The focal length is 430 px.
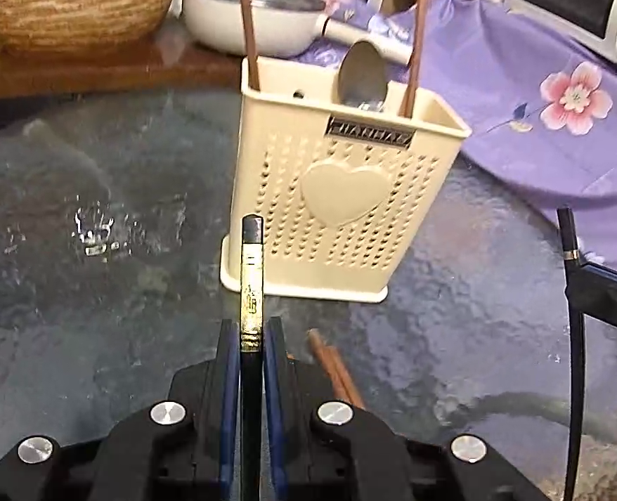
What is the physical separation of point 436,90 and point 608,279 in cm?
71.8

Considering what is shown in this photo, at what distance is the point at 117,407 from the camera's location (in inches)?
8.93

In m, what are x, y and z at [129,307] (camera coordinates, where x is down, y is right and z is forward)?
(0.042, -0.125, 0.284)

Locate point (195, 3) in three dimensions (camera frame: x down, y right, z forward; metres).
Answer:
(-0.442, -0.193, 0.662)

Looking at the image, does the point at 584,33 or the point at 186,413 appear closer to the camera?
the point at 186,413

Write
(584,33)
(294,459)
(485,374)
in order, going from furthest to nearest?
(584,33) → (485,374) → (294,459)

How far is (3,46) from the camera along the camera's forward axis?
607mm

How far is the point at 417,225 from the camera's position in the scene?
0.978ft

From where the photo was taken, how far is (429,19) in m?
0.972

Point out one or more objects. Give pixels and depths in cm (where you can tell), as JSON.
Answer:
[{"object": "purple flowered cloth", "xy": [606, 140], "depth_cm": 65.5}, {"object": "woven basin", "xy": [79, 6], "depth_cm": 52.6}, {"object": "cream perforated utensil holder", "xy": [343, 196], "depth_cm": 27.0}, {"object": "gold band", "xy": [251, 301]}, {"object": "round glass table", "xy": [9, 280]}, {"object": "white pan", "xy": [284, 30], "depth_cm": 69.5}]

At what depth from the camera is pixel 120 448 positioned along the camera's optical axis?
6.8cm

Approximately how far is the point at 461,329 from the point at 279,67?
253 mm

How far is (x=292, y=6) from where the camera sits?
677mm

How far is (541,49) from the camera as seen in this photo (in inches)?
30.70

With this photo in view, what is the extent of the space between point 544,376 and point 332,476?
33.4cm

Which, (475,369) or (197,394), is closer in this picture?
(197,394)

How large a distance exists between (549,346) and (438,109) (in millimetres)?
242

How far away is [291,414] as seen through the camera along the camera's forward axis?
0.271ft
